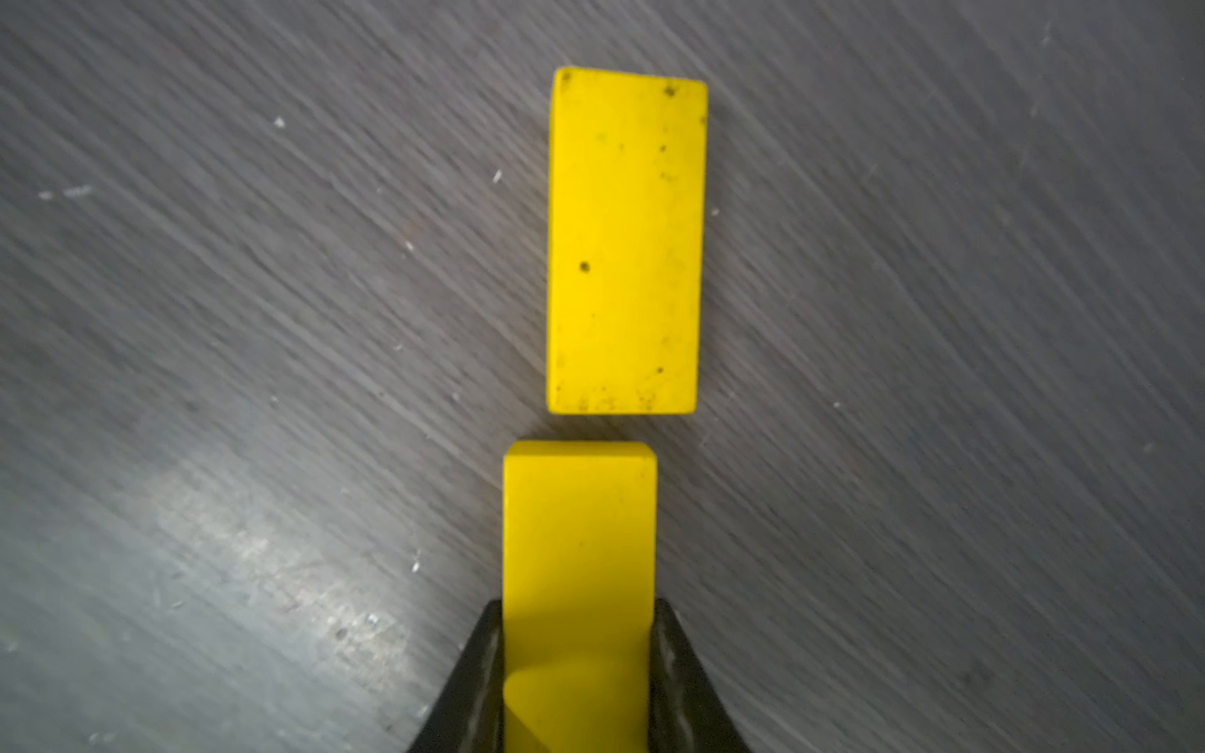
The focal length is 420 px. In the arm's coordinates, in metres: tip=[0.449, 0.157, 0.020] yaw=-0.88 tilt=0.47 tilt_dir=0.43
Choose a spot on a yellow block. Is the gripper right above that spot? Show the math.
Yellow block: pixel (579, 522)
Going straight down, the gripper lands at: (587, 619)
Error right in the image: about -0.004 m
Error up in the image: about 0.025 m
Image right, in the arm's axes = (cos(yaw), sin(yaw)) = (cos(-0.88), sin(-0.88)) = (0.637, -0.771)
Image up, in the arm's axes = (-sin(yaw), cos(yaw)) = (0.771, 0.637)
Move = error right * image right + error up * image up = -0.004 * (0.637, -0.771) + 0.025 * (0.771, 0.637) = (0.017, 0.019) m
Target = tip + move = (0.449, 0.157) + (0.017, 0.019) = (0.466, 0.176) m
Length of the move = sqrt(0.017^2 + 0.019^2) = 0.025 m
Lined up (within 0.02 m)? 0.025 >= 0.02, so no
